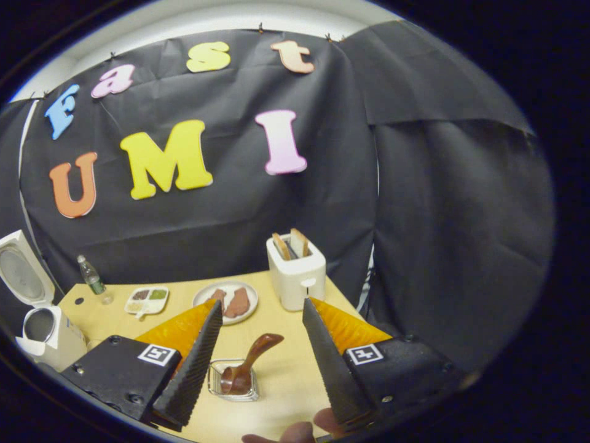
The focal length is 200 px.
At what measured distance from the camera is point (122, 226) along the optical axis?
0.585m

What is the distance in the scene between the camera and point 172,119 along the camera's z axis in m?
0.577

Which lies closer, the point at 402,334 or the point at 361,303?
the point at 402,334

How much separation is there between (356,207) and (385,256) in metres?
0.317

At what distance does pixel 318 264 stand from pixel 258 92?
78.4cm

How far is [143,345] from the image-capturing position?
50 mm

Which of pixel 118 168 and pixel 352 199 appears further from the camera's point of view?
pixel 352 199

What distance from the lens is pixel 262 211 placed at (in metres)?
0.783

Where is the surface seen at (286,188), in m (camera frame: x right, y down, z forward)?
(-0.034, -0.152, 0.791)

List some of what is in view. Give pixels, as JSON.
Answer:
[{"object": "chopstick holder", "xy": [252, 396]}]

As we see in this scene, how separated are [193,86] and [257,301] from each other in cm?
97.3

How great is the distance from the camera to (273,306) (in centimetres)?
50.5

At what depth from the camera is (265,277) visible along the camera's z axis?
2.129ft

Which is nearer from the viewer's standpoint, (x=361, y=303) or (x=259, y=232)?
(x=259, y=232)

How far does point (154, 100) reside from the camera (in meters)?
0.517

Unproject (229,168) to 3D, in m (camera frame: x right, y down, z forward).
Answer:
(-0.246, -0.233, 0.705)

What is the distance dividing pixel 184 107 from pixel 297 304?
35.42 inches

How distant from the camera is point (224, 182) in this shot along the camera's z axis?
71.0 centimetres
